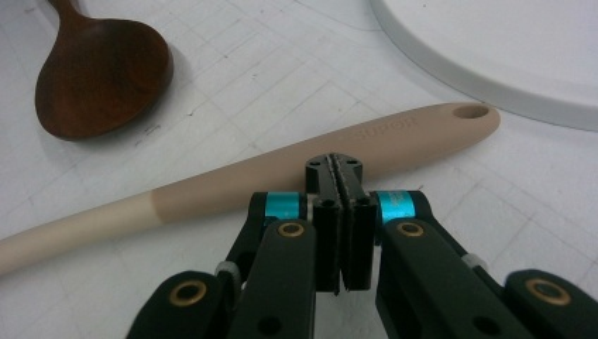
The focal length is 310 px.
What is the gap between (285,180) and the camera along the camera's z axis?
0.317ft

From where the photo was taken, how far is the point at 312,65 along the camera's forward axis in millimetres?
155

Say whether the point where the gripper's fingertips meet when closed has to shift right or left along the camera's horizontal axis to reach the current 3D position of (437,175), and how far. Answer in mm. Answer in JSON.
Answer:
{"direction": "right", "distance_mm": 44}

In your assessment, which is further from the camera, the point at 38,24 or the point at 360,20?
the point at 38,24

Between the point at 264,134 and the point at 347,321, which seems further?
the point at 264,134

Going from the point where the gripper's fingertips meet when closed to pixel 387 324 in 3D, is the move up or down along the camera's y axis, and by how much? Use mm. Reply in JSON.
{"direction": "down", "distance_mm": 30}

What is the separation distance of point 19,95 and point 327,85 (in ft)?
0.619

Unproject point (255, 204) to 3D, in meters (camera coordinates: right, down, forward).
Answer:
(-0.011, 0.009, 0.078)

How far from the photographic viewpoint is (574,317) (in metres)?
0.046

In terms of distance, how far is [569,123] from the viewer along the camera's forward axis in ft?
0.377

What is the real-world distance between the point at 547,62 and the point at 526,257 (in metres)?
0.077

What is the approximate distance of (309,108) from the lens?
0.142 metres

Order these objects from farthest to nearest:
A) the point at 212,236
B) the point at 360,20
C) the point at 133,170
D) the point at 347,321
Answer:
the point at 360,20 → the point at 133,170 → the point at 212,236 → the point at 347,321

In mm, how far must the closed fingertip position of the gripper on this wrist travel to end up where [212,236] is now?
48

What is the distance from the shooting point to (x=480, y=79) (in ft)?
0.403

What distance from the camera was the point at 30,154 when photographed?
16.0 centimetres

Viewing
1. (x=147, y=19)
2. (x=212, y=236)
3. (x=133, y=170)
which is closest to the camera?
(x=212, y=236)

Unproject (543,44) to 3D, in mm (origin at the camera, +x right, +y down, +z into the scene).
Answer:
(99, -50, 123)

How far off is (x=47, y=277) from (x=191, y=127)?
0.085 m

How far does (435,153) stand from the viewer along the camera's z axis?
0.109m

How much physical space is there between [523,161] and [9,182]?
233 mm

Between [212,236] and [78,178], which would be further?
[78,178]

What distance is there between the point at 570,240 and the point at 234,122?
136 millimetres

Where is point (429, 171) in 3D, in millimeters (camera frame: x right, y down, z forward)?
(50, 1, 118)

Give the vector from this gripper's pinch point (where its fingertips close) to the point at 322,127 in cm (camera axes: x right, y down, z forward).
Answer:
(0.1, -2.5, 2.3)

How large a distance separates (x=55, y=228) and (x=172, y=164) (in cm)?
4.9

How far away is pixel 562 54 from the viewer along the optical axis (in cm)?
12.0
